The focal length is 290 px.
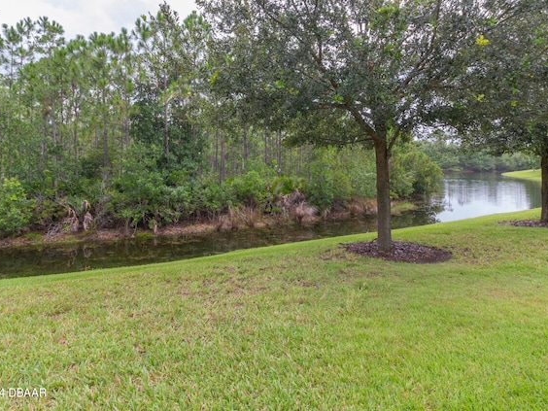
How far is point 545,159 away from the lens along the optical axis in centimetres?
929

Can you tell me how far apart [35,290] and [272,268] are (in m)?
3.97

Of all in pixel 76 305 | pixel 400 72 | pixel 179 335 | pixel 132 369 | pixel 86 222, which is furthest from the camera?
pixel 86 222

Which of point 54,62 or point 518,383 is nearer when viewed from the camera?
point 518,383

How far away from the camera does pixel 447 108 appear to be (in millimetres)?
4626

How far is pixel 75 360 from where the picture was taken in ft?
8.77

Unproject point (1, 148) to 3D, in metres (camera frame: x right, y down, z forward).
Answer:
(-13.16, -2.77, 14.48)

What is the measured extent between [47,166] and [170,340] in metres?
16.2

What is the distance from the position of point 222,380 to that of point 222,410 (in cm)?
33

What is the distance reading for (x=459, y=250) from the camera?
259 inches

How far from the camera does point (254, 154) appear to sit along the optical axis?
31.9 metres

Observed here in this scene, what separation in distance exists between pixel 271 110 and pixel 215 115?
1.35 meters

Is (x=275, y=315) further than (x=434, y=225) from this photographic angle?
No

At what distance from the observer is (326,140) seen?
6.74 m

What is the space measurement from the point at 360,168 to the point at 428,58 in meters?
16.8

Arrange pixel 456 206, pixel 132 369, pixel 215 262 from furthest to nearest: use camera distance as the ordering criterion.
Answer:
1. pixel 456 206
2. pixel 215 262
3. pixel 132 369

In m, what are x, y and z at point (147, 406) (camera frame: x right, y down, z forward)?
(-0.89, 1.41, 2.08)

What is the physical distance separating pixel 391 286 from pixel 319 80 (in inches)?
139

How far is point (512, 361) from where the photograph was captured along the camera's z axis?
234 centimetres

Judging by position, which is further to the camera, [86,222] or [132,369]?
[86,222]

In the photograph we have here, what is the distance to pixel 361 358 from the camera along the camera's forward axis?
249 centimetres

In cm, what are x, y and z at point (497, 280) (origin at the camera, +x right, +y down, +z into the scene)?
(355, 119, 456)

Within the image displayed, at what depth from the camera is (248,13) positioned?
502 cm
